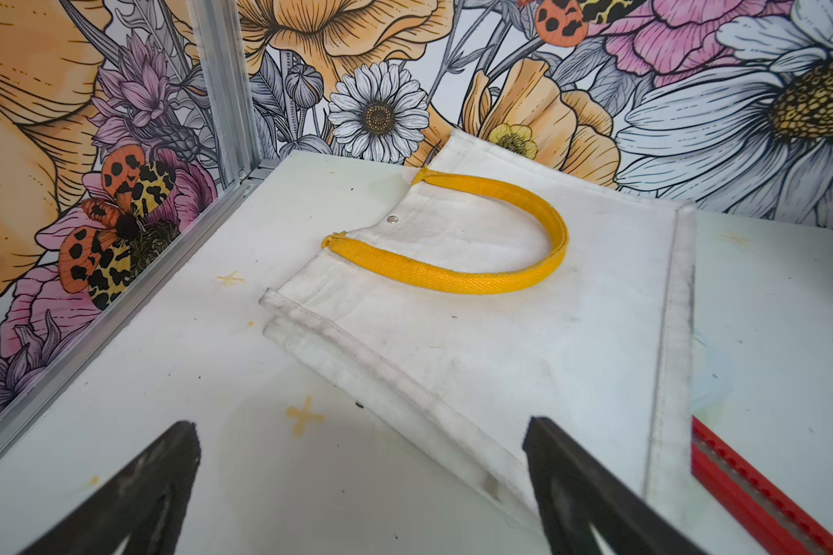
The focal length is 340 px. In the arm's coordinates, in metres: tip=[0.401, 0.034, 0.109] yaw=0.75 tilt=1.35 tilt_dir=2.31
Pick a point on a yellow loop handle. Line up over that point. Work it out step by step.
Yellow loop handle: pixel (469, 276)
Spot straight below the gripper: (360, 541)
Gap right in the image ~ 0.072 m
Gap up in the image ~ 0.124 m
Image right, in the arm's axes = (cos(yaw), sin(yaw)) = (cos(0.75), sin(0.75)) = (0.732, 0.682)
Image up, in the arm's axes = (-sin(yaw), cos(yaw)) = (-0.682, 0.732)
Move = gap right * image right + gap up * image up = 0.072 * (0.732, 0.682) + 0.124 * (-0.682, 0.732) = (-0.032, 0.140) m
New position = tip + move = (0.401, 0.034) + (-0.032, 0.140) = (0.369, 0.174) m
Length of the move = sqrt((-0.032)**2 + 0.140**2) = 0.144 m
Lined up before moving (within 0.02 m)? 0.144 >= 0.02, so no
